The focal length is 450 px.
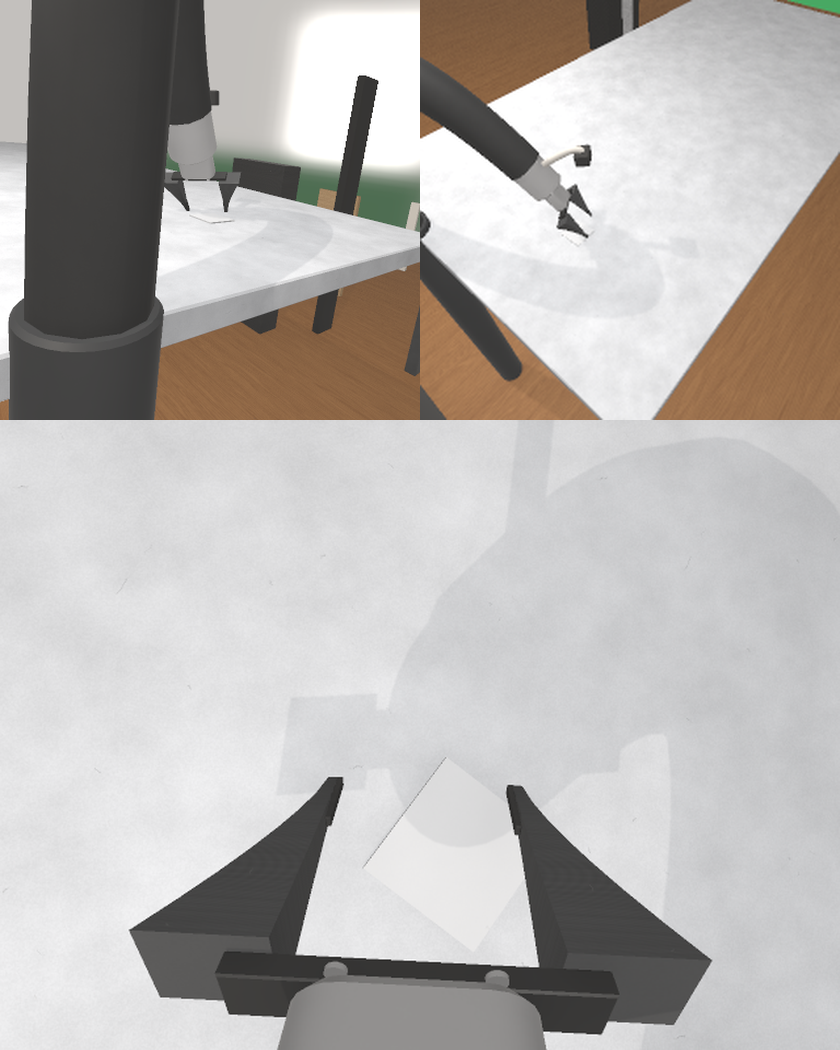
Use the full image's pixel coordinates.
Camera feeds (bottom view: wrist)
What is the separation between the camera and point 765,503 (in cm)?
20.6

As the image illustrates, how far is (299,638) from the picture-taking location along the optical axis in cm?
17.6

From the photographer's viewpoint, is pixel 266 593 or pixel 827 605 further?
pixel 827 605

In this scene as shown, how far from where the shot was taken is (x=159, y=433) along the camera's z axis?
0.585 feet

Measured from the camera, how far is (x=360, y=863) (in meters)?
0.170

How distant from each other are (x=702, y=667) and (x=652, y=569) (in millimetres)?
48

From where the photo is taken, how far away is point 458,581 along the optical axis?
7.32 inches

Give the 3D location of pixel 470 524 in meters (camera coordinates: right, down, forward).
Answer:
(0.021, -0.089, 0.189)

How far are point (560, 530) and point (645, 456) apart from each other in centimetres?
5.6

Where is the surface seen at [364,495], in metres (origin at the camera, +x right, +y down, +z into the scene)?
(-0.023, -0.099, 0.185)

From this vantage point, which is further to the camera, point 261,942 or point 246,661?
point 246,661

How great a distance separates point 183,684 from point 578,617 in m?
0.161

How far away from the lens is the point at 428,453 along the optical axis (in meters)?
0.190

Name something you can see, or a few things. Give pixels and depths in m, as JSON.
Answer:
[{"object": "tile", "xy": [453, 855], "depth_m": 0.172}]

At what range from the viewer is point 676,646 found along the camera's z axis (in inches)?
7.63

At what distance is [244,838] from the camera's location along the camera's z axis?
16.6 centimetres

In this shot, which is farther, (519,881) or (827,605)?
(827,605)

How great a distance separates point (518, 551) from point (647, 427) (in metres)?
0.088
